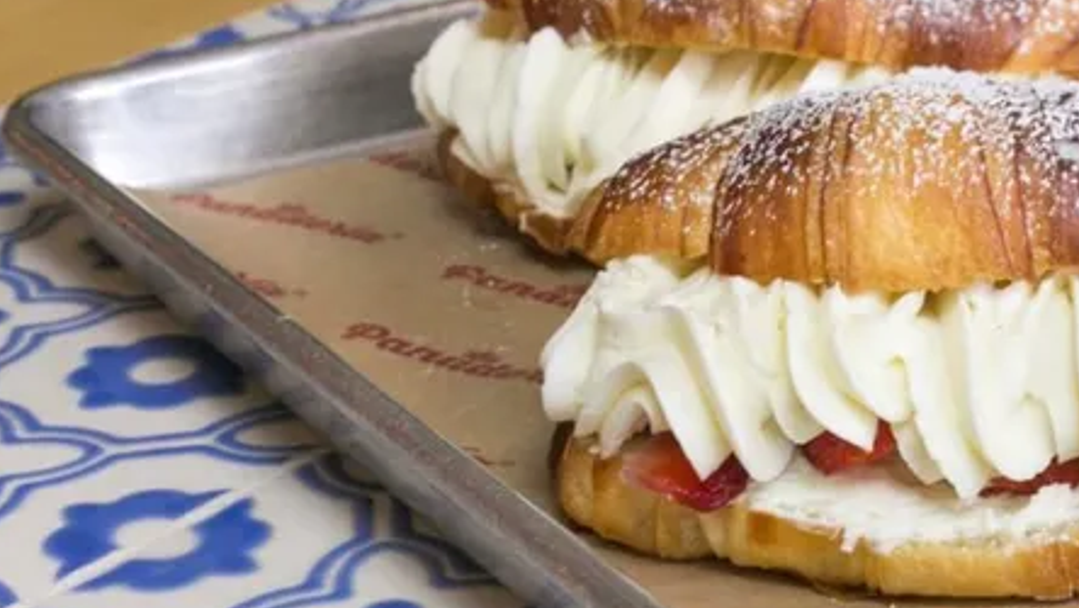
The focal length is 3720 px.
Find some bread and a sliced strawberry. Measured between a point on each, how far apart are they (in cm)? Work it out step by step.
Bread: at (1012, 567), depth ~ 62.0 cm
Sliced strawberry: at (681, 475), depth ~ 64.4 cm
Gap in the image plane ~ 5.8 cm
Depth gap = 64.4 - 62.0 = 2.4 cm
Straight-line distance = sqrt(gap in the image plane**2 + depth gap**2) = sqrt(5.8**2 + 2.4**2) = 6.3 cm
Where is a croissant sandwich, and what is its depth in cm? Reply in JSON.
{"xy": [965, 346], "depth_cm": 64.5}
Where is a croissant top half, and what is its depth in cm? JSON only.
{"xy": [951, 186], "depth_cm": 64.6}
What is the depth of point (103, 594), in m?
0.645
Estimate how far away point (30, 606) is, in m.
0.642
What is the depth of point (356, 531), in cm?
66.2
